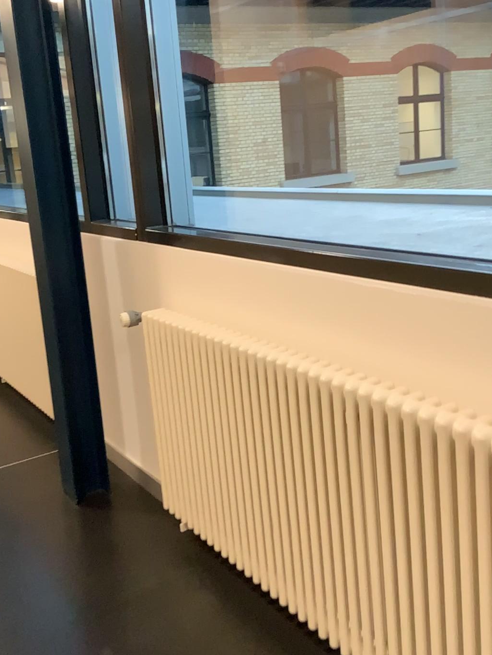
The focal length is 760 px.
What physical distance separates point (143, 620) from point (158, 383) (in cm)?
75

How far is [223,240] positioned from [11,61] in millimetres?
1162

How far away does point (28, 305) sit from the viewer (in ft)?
12.7

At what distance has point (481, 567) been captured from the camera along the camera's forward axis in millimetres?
1491

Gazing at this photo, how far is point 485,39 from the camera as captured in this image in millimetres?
4625

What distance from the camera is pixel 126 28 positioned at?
2.65 m

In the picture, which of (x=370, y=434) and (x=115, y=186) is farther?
(x=115, y=186)

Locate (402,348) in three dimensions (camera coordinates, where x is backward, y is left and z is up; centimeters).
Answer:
(-172, -35, -5)

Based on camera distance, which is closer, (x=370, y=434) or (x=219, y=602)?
(x=370, y=434)

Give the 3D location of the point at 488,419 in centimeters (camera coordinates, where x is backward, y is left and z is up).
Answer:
(-152, -47, -18)

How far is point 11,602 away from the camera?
2456 millimetres

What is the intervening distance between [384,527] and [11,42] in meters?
2.15

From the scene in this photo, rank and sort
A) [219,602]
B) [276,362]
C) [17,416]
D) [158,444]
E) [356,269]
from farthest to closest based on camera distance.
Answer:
[17,416] > [158,444] > [219,602] > [276,362] > [356,269]

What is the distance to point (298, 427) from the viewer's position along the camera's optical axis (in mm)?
1927

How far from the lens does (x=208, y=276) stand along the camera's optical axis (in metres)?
2.41

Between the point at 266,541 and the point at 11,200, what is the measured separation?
274cm

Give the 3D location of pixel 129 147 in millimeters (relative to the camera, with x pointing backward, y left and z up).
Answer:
(-2759, 429, 666)

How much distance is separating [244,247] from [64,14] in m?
1.52

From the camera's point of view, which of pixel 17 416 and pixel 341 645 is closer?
pixel 341 645

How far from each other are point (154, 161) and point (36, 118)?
484mm

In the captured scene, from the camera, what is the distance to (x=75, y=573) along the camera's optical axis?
2.59 meters

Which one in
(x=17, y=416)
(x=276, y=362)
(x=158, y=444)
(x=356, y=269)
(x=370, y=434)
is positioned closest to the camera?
(x=370, y=434)

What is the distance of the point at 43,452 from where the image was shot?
12.1 ft
